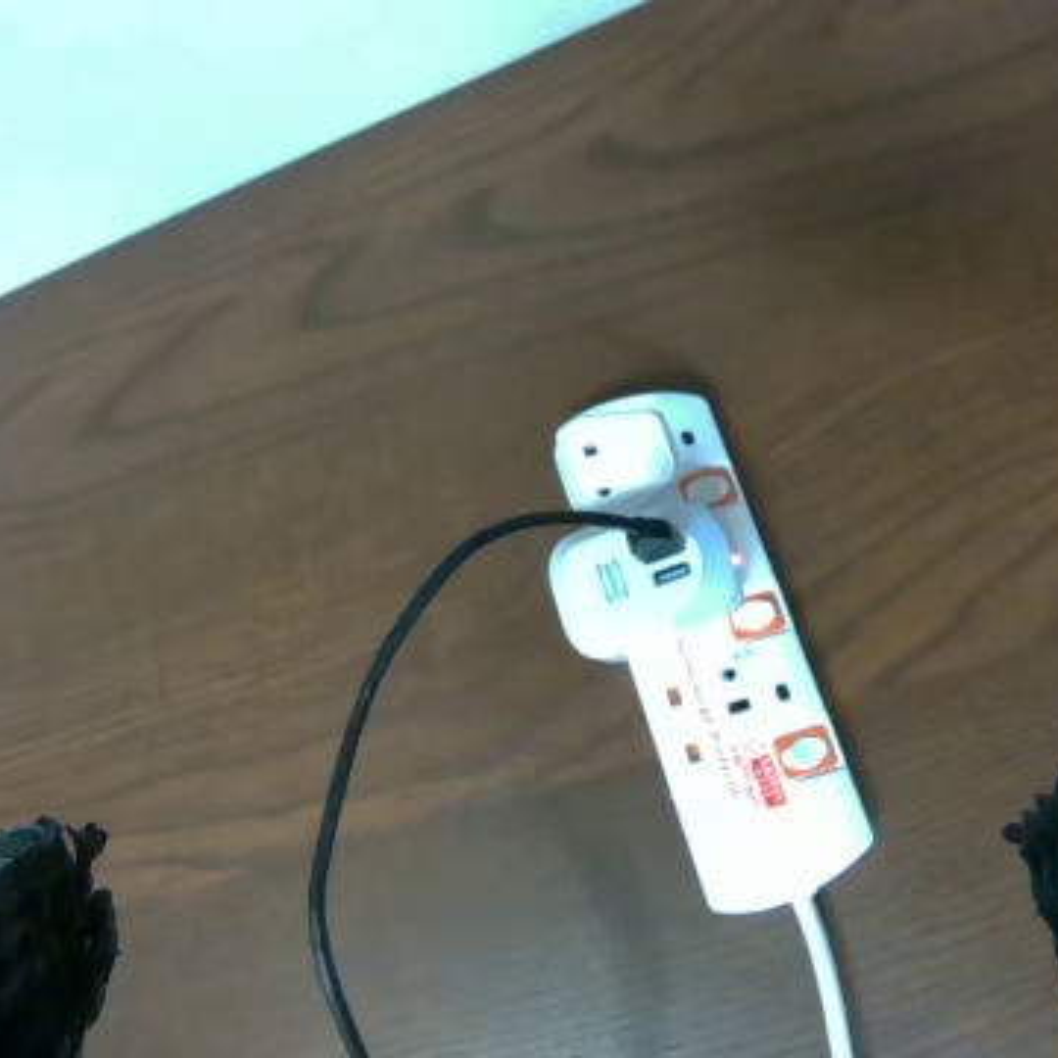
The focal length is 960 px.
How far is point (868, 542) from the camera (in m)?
0.39
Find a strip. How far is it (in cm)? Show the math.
Pixel: (727, 692)
Edges: (657, 755), (822, 692)
Size in pixels = √((822 − 657)² + (755 − 692)²) = 177 px
True size ≈ 6.7 cm
Depth = focal length × true size / size in pixels = 960 × 6.7 / 177 = 36.3 cm
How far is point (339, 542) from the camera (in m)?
0.45
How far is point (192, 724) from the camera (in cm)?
45.4
